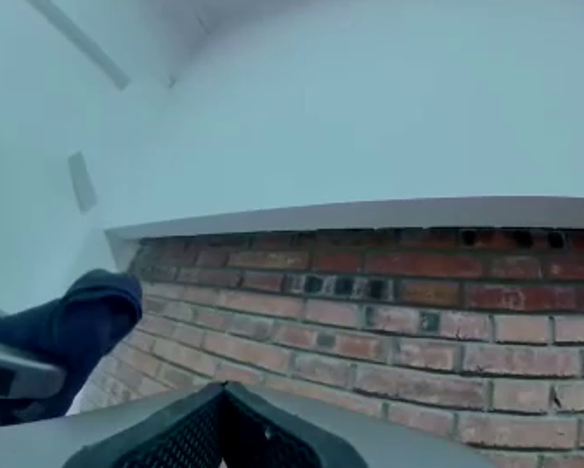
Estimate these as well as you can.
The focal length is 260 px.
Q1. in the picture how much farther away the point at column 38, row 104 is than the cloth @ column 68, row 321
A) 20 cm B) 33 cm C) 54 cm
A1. C) 54 cm

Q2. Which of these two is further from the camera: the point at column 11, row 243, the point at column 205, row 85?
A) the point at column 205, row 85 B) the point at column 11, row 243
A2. A) the point at column 205, row 85

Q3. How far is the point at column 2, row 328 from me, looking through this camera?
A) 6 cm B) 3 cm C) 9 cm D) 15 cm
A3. C) 9 cm

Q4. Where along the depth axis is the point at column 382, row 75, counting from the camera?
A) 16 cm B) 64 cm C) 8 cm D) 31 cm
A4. B) 64 cm

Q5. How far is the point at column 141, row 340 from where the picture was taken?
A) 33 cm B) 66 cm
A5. B) 66 cm

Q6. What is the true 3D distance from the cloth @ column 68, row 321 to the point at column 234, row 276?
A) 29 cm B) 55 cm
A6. B) 55 cm

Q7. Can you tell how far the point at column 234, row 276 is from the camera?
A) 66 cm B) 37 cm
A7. A) 66 cm

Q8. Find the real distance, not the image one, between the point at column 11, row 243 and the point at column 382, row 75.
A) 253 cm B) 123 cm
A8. B) 123 cm

